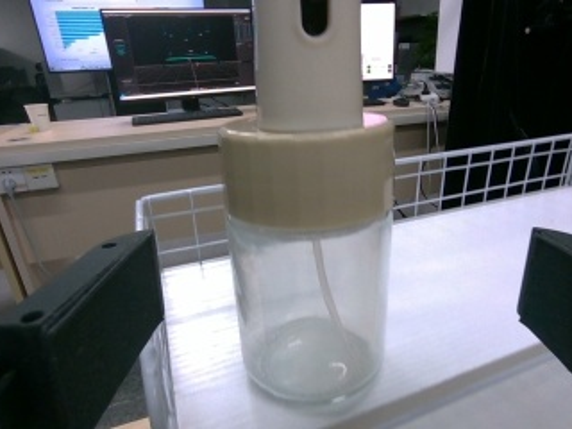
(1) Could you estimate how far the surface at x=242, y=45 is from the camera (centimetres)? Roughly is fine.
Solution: 166 cm
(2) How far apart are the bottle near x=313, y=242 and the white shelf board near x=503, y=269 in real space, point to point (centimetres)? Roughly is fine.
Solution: 17 cm
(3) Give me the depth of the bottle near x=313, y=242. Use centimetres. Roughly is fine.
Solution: 12 cm
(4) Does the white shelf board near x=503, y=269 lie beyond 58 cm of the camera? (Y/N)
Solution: N
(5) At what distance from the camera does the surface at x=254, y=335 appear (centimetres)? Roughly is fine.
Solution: 15 cm
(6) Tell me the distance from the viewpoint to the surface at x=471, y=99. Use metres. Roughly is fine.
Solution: 1.34 m
